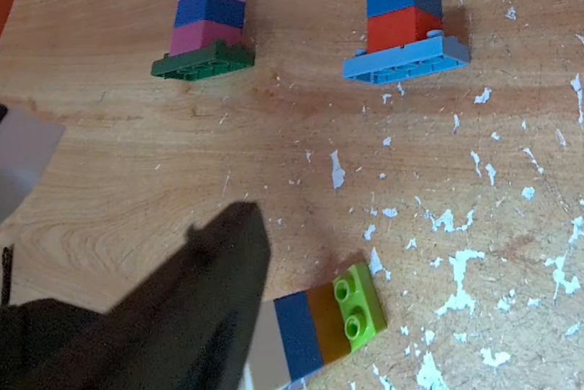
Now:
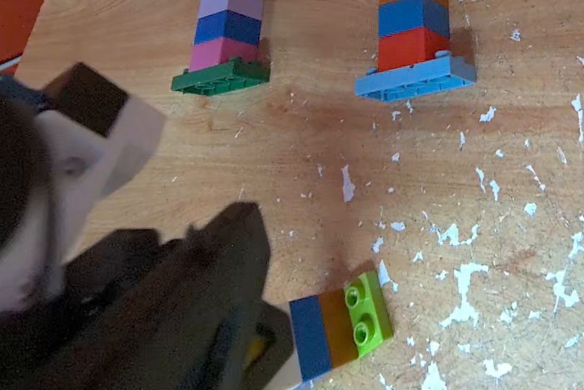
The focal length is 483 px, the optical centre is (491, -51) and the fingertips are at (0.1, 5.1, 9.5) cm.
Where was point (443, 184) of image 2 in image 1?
[436, 168]
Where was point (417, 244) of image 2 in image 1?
[411, 231]
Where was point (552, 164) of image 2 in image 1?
[551, 146]
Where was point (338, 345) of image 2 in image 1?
[329, 341]
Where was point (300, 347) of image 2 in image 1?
[288, 346]
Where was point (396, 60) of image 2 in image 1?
[386, 41]
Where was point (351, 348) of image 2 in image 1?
[343, 343]
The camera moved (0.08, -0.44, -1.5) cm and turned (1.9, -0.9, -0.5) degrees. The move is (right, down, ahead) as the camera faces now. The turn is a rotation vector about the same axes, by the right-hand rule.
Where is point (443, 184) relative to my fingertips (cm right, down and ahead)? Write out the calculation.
In image 1: (436, 168)
Lens distortion: small
Without the rotation = (436, 168) rotated by (-1.9, 0.9, 0.5) degrees = (441, 187)
Shift in y = 187 - 184 = 3 px, too small to triangulate
Depth: about 27.6 cm
Right of the camera: about -2.8 cm
Down from the camera: about 12.5 cm
From the fingertips = (right, down, depth) - fingertips = (-2.8, 12.5, 27.6) - (0.1, 5.1, 9.5) = (-2.9, 7.4, 18.1) cm
Would closing now pinch that exact spot? no
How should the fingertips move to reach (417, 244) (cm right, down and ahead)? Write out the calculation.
In image 1: (411, 231)
Lens distortion: small
Without the rotation = (411, 231) rotated by (-1.9, 0.9, 0.5) degrees = (415, 251)
Shift in y = 251 - 244 = 7 px, too small to triangulate
Depth: about 27.0 cm
Right of the camera: about -4.1 cm
Down from the camera: about 15.4 cm
From the fingertips = (right, down, depth) - fingertips = (-4.1, 15.4, 27.0) - (0.1, 5.1, 9.5) = (-4.2, 10.3, 17.5) cm
Would closing now pinch that exact spot? no
